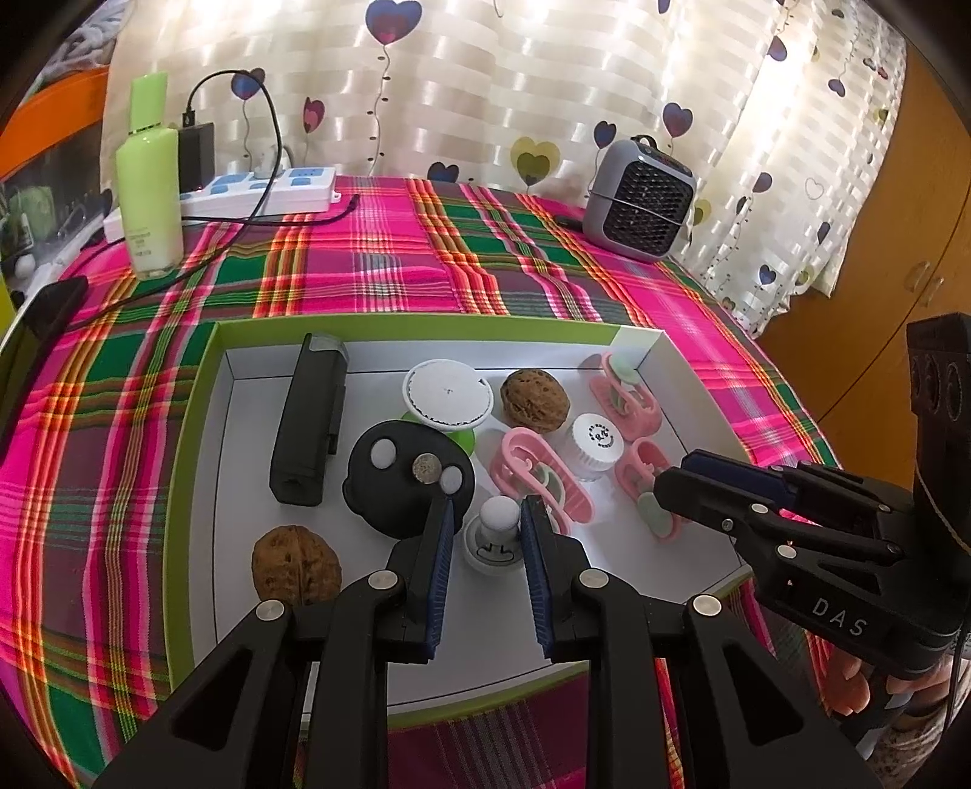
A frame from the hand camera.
- If you kept only the pixel columns with index above width / 2, would the part of the green-rimmed white tray at (206, 389) still be visible?
- No.
- Which image half, left or right, should the arm drop a lid in so it is on the other side from the black box at (309, 419)?
- Right.
